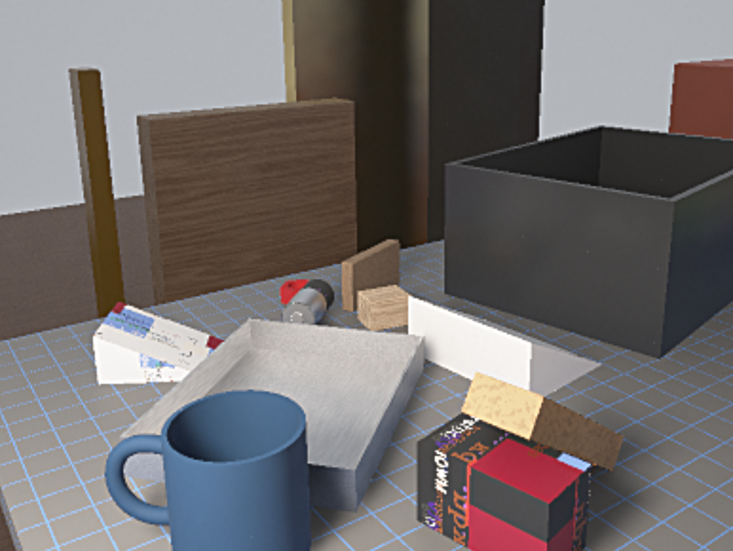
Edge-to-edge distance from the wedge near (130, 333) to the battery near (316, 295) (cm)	5
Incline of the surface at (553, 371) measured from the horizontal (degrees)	90
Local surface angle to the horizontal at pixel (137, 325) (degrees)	25
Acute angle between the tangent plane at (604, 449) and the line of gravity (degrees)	0
